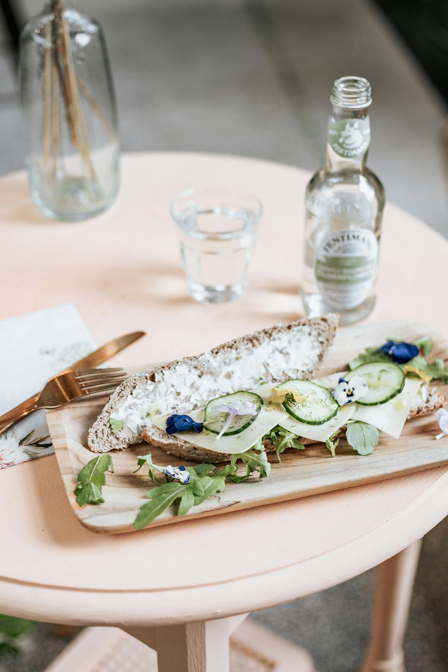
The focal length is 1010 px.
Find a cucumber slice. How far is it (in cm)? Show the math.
Pixel: (312, 404)
Edge pixels: (278, 385), (333, 416)
Apparent span = sqrt((333 - 278)^2 + (416 - 385)^2) = 63 px
Physical span: about 4.3 cm
Distance from the camera = focal length * physical span / apparent span = 1010 * 4.3 / 63 = 68.9 cm
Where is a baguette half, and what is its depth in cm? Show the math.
Pixel: (210, 384)
Edge pixels: (89, 438), (337, 323)
Apparent span = sqrt((337 - 89)^2 + (438 - 323)^2) = 273 px
Physical span: about 19.3 cm
Distance from the camera = focal length * physical span / apparent span = 1010 * 19.3 / 273 = 71.4 cm
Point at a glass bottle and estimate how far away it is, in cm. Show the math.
Pixel: (344, 212)
Edge pixels: (340, 322), (352, 76)
Apparent span = sqrt((352 - 340)^2 + (322 - 76)^2) = 246 px
Physical span: about 18.9 cm
Distance from the camera = focal length * physical span / apparent span = 1010 * 18.9 / 246 = 77.6 cm
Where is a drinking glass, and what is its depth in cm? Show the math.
Pixel: (217, 240)
Edge pixels: (216, 187), (217, 302)
Apparent span = sqrt((217 - 216)^2 + (302 - 187)^2) = 115 px
Physical span: about 9.8 cm
Distance from the camera = focal length * physical span / apparent span = 1010 * 9.8 / 115 = 86.1 cm
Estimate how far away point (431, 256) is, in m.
0.901
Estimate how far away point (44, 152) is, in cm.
91.3
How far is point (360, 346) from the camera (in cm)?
76.5
